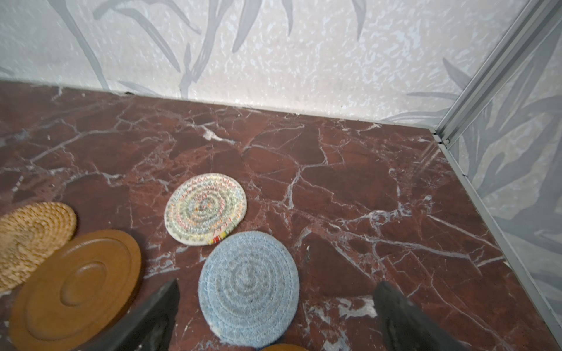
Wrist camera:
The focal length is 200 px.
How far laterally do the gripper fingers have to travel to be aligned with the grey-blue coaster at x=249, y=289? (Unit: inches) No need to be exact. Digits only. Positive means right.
-1
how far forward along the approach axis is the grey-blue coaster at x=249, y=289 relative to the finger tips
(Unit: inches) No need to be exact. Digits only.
3
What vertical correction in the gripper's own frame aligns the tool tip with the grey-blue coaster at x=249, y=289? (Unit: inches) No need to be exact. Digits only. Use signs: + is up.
-4
